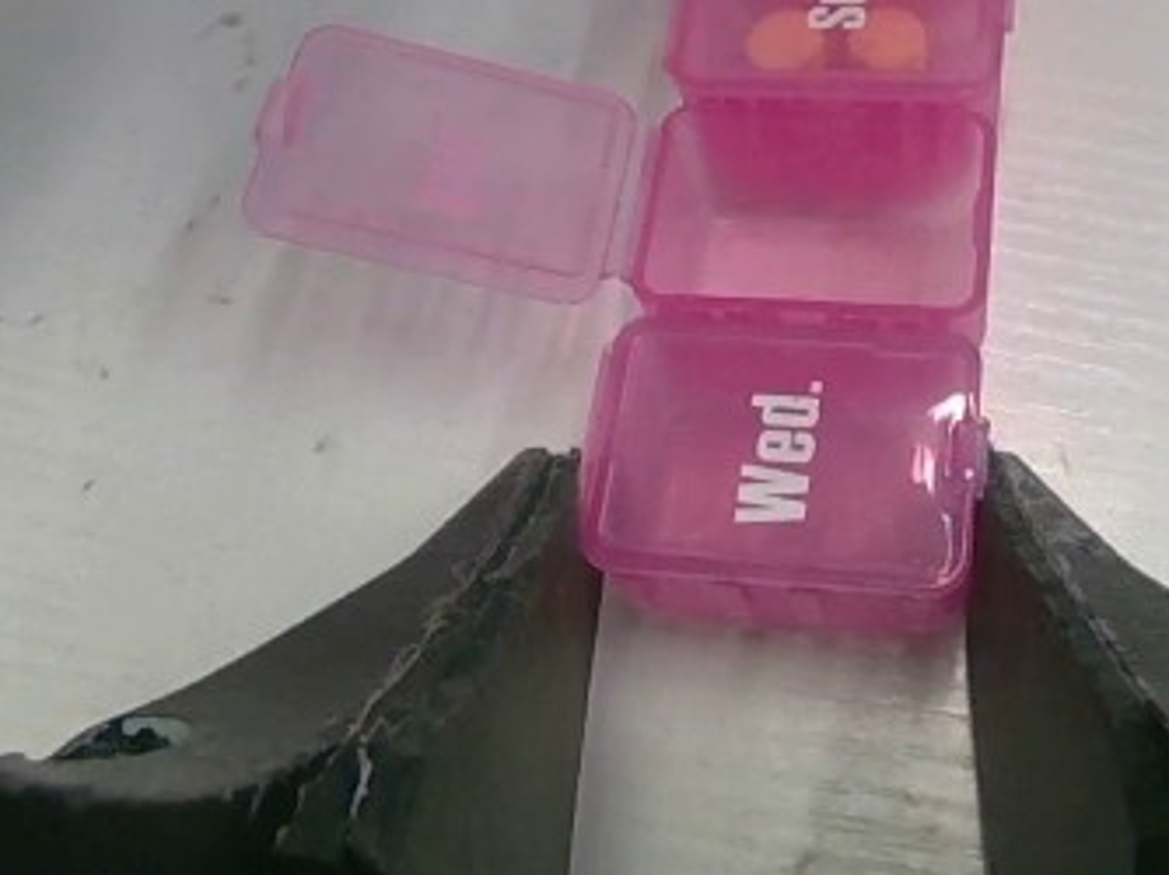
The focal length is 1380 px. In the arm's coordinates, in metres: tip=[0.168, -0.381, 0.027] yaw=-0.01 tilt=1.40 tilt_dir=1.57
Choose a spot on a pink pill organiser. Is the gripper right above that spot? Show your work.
Pink pill organiser: pixel (785, 432)
Where the gripper would land: (783, 487)
Gap right in the picture ≈ 0.002 m
Gap up in the picture ≈ -0.001 m
Picture right, in the arm's axes = (cos(yaw), sin(yaw)) = (cos(-0.01), sin(-0.01)) = (1.000, -0.010)
Picture up, in the arm's axes = (-sin(yaw), cos(yaw)) = (0.010, 1.000)
Move = gap right × picture right + gap up × picture up = 0.002 × (1.000, -0.010) + (-0.001) × (0.010, 1.000) = (0.002, -0.001) m
Target = tip + move = (0.168, -0.381) + (0.002, -0.001) = (0.170, -0.382) m
Length of the move = √(0.002² + (-0.001)²) = 0.002 m
Lined up (within 0.02 m)? 0.002 < 0.02, so yes
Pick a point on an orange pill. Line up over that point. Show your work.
Orange pill: pixel (894, 43)
Where the gripper would land: (783, 487)
Gap right in the picture ≈ 0.015 m
Gap up in the picture ≈ 0.047 m
Picture right, in the arm's axes = (cos(yaw), sin(yaw)) = (cos(-0.01), sin(-0.01)) = (1.000, -0.010)
Picture up, in the arm's axes = (-sin(yaw), cos(yaw)) = (0.010, 1.000)
Move = gap right × picture right + gap up × picture up = 0.015 × (1.000, -0.010) + 0.047 × (0.010, 1.000) = (0.015, 0.047) m
Target = tip + move = (0.168, -0.381) + (0.015, 0.047) = (0.183, -0.334) m
Length of the move = √(0.015² + 0.047²) = 0.049 m
Lined up already (within 0.02 m)? 0.049 ≥ 0.02, so no
